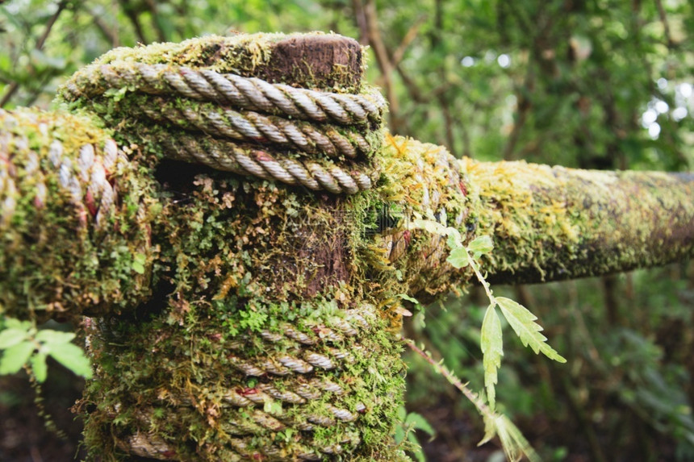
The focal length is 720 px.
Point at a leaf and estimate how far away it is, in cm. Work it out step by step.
Pixel: (491, 351)
Opposite edges: (491, 409), (492, 303)
Apparent span = sqrt((492 - 491)^2 + (409 - 303)^2) = 106 px
True span ≈ 4.9 cm
Distance from the camera = focal length * true span / apparent span = 720 * 4.9 / 106 = 33.3 cm
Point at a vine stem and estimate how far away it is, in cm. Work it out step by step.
Pixel: (453, 380)
Opposite edges: (403, 339), (495, 417)
Apparent span = sqrt((495 - 403)^2 + (417 - 339)^2) = 121 px
True span ≈ 6.1 cm
Distance from the camera = focal length * true span / apparent span = 720 * 6.1 / 121 = 36.3 cm
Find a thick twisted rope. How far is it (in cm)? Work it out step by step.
Pixel: (244, 122)
Opposite edges: (67, 83), (374, 151)
Apparent span = sqrt((374 - 67)^2 + (151 - 83)^2) = 314 px
True span ≈ 12.8 cm
Distance from the camera = focal length * true span / apparent span = 720 * 12.8 / 314 = 29.4 cm
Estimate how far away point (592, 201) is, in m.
0.460
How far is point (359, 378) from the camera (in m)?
0.315
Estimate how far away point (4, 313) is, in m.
0.258
